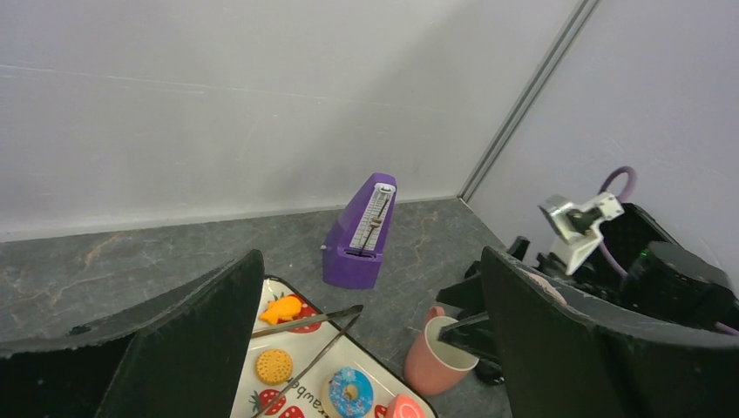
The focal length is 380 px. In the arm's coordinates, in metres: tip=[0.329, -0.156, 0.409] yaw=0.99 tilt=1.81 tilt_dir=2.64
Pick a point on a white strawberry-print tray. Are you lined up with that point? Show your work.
White strawberry-print tray: at (303, 341)
Where the gripper would land if lowered vertically: below the image
Offset right in the image ≈ 0.026 m
Offset up in the image ≈ 0.217 m
Image right, in the arm's axes = (cos(yaw), sin(yaw)) = (cos(0.99), sin(0.99)) = (0.549, 0.836)
Image up, in the arm's axes = (-sin(yaw), cos(yaw)) = (-0.836, 0.549)
Move = offset right × image right + offset up × image up = 0.026 × (0.549, 0.836) + 0.217 × (-0.836, 0.549) = (-0.167, 0.141) m
New position = tip + move = (0.329, -0.156) + (-0.167, 0.141) = (0.162, -0.015) m
Length of the move = √((-0.167)² + 0.141²) = 0.219 m
Lined up (within 0.02 m)? 0.219 ≥ 0.02, so no
